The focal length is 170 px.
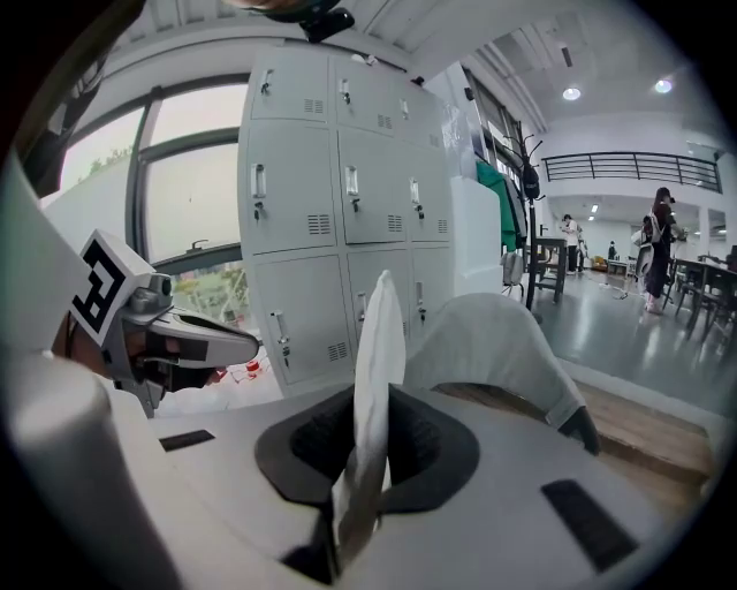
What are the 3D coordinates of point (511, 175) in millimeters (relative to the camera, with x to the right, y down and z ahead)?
(2953, -2581, 2662)

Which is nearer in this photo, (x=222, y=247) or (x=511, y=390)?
(x=511, y=390)

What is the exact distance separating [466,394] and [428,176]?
1.21 meters

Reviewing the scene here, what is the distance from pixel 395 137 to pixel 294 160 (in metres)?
0.44

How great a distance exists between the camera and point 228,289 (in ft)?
3.33

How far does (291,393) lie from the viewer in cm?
56.9

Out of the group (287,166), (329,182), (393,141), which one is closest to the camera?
(287,166)

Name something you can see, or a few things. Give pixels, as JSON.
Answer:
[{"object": "cushion", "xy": [377, 345]}]

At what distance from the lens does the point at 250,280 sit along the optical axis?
1.486 feet

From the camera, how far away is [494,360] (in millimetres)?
429

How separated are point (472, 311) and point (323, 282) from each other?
0.47 metres

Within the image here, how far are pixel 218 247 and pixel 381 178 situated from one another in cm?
109.9

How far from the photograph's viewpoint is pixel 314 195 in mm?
493

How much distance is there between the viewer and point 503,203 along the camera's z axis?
47.80 inches

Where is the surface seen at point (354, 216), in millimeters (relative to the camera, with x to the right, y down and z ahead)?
(-64, -280, 568)

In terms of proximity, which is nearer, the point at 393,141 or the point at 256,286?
the point at 256,286

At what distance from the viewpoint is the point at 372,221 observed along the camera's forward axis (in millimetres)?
605

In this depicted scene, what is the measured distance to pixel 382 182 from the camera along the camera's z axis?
23.34 inches
